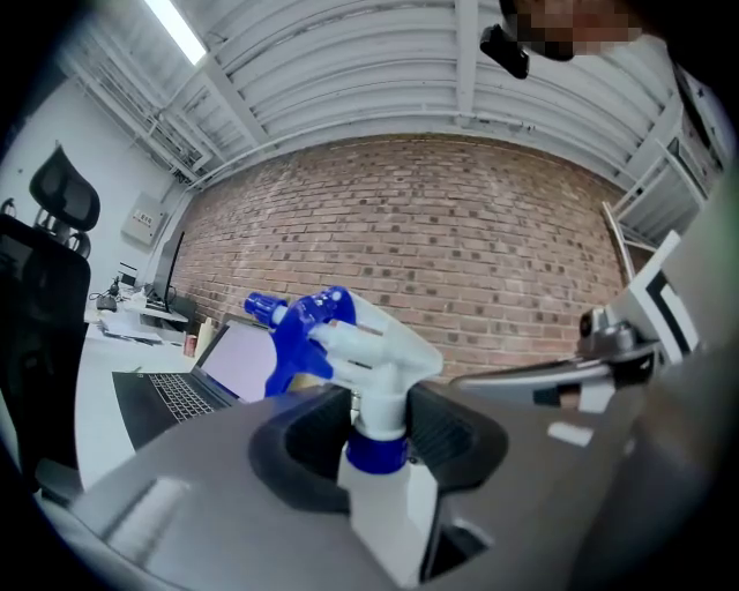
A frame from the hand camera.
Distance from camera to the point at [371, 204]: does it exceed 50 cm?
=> Yes.
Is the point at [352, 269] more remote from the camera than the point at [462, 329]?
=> Yes.
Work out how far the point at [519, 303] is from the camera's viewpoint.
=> Roughly 55.7 cm.
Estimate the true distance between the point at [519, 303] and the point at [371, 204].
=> Roughly 79.1 cm.
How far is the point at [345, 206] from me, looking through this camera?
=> Roughly 84.0 cm.
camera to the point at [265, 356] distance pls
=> Roughly 40.5 cm.
